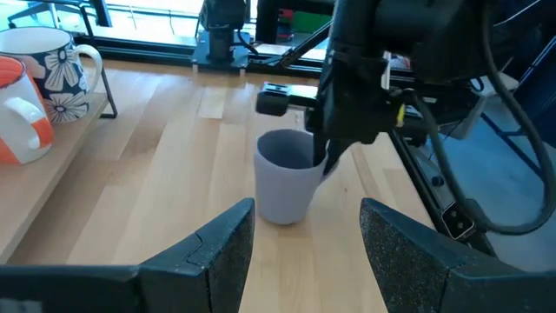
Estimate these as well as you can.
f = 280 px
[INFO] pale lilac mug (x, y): (285, 177)
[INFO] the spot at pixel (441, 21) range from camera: 19.1 centimetres.
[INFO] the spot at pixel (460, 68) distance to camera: 20.8 centimetres.
